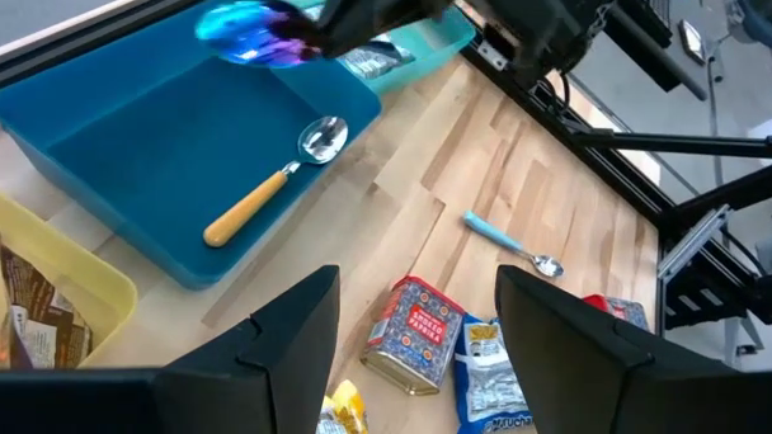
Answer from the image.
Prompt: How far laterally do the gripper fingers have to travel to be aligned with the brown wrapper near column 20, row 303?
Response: left by 7.4 inches

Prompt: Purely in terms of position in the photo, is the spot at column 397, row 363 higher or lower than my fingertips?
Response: lower

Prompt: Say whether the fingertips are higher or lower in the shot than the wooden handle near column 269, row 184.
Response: lower

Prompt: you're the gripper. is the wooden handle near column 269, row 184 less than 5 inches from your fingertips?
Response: no

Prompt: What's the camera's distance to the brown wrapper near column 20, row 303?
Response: about 7.8 inches

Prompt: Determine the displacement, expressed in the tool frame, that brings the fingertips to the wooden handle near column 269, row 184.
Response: left by 4.6 inches, down by 2.1 inches and forward by 10.7 inches

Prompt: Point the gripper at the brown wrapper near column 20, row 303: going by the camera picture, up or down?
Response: down

